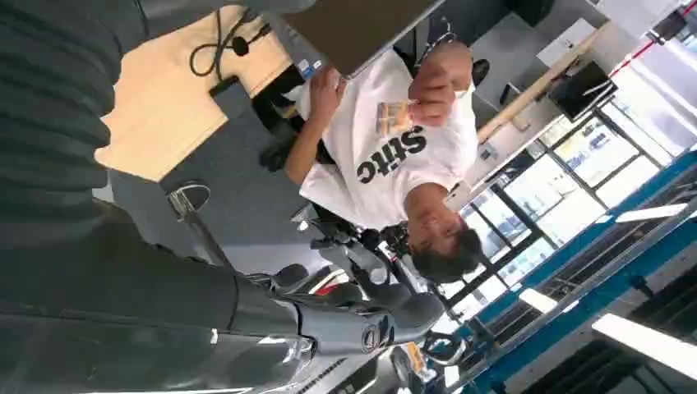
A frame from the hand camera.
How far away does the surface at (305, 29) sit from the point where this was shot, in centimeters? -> 38.4 centimeters
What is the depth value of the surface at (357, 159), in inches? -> 37.9 inches
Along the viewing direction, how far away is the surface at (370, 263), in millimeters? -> 1901 millimeters
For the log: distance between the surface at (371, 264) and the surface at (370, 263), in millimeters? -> 6 millimeters
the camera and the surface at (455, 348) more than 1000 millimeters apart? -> yes
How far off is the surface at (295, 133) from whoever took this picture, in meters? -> 1.075 meters
